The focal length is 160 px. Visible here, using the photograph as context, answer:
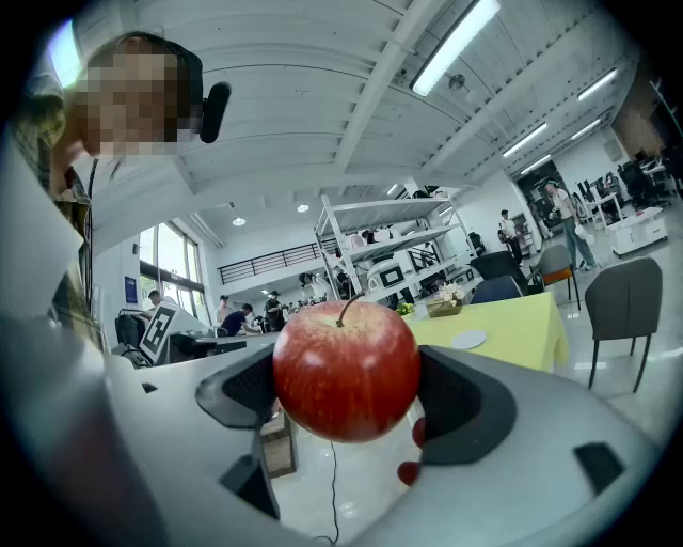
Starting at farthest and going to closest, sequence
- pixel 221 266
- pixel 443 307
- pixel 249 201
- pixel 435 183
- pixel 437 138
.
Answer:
pixel 221 266 > pixel 249 201 > pixel 435 183 > pixel 437 138 > pixel 443 307

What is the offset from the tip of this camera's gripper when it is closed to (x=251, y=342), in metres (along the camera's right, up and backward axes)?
(-0.080, -0.016, -0.021)

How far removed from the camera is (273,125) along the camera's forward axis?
50.67 inches

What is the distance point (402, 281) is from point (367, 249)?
46.8 cm

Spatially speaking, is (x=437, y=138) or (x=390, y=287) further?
(x=437, y=138)

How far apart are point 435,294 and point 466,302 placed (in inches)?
18.31

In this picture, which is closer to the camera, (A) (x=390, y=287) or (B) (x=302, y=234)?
(A) (x=390, y=287)

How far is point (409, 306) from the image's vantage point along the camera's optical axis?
1427 millimetres

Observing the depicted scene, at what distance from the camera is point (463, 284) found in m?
1.969

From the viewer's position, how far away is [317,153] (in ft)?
6.235

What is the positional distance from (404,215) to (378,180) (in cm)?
82.6

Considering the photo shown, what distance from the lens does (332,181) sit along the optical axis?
2.159m

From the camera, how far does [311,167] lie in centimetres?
201.6

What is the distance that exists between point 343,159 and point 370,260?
4.706 ft

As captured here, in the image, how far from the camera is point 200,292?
487.4 cm

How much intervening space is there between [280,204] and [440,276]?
6382 mm

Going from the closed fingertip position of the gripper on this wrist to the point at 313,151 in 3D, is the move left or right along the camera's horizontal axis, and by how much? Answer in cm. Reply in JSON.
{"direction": "left", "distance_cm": 42.2}

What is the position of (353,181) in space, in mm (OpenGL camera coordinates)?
(131, 1356, -2334)

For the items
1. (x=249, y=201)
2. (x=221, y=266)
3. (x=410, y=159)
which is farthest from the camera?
(x=221, y=266)

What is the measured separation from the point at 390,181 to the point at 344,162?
3.394ft

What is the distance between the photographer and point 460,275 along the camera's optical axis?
199.9 centimetres

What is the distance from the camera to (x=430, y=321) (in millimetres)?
981

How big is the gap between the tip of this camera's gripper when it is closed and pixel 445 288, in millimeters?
1027

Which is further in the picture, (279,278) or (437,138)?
(279,278)

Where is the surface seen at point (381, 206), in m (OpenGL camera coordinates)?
(0.394, 0.665, -1.667)

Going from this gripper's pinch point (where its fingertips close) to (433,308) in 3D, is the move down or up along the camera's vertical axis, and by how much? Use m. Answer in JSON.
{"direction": "down", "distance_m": 0.224}

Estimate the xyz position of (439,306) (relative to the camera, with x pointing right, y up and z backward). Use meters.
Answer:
(0.622, -0.255, -0.962)
